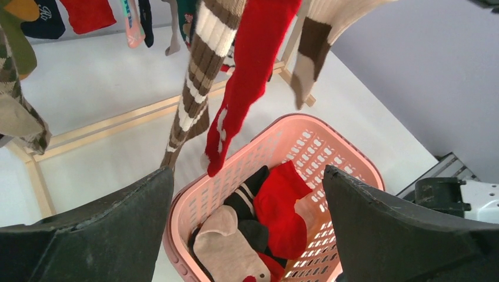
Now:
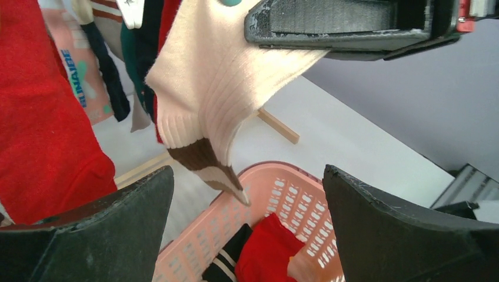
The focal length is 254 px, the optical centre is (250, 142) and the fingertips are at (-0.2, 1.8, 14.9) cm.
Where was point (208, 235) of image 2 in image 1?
[234, 172]
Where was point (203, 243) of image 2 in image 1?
[229, 178]
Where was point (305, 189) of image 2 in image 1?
[329, 143]
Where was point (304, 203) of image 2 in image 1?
[324, 155]
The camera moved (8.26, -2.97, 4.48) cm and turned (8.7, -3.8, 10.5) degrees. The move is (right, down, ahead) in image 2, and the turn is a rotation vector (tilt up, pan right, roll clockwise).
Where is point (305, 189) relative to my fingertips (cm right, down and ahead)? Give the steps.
In image 1: (329, 143)
Lens distortion: small
Corrected for the turn = (329, 143) rotated by (-8.7, 3.8, -10.5) degrees = (351, 166)
Shift in x = 351 − 305 = 46 px
Pixels from centre = 351 − 250 = 101 px
Depth = (focal length × move right − pixels from centre × move ahead) / shift = (254 × 8.26 − 101 × 4.48) / 46 = (2098.04 − 452.48) / 46 = 1645.56 / 46 = 35.8 cm
Right of the camera = (x − centre x) × depth / focal length = (305 − 250) × 35.8 / 254 = 7.8 cm
Down from the camera = (y − centre y) × depth / focal length = (189 − 142) × 35.8 / 254 = 6.6 cm
Offset = (right, down, depth) − fingertips = (7.8, 6.6, 35.8) − (-0.2, 1.8, 14.9) = (8.0, 4.8, 20.9) cm
Between the fingers? no
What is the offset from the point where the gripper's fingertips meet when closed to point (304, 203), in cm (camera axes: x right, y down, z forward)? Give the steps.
In image 1: (324, 155)
Lens distortion: small
Corrected for the turn = (324, 155) rotated by (-8.7, 3.8, -10.5) degrees = (349, 179)
Shift in x = 349 − 304 = 45 px
Pixels from centre = 349 − 250 = 99 px
Depth = (focal length × move right − pixels from centre × move ahead) / shift = (254 × 8.26 − 99 × 4.48) / 45 = (2098.04 − 443.52) / 45 = 1654.52 / 45 = 36.8 cm
Right of the camera = (x − centre x) × depth / focal length = (304 − 250) × 36.8 / 254 = 7.8 cm
Down from the camera = (y − centre y) × depth / focal length = (203 − 142) × 36.8 / 254 = 8.8 cm
Offset = (right, down, depth) − fingertips = (7.8, 8.8, 36.8) − (-0.2, 1.8, 14.9) = (8.0, 7.0, 21.9) cm
Between the fingers? no
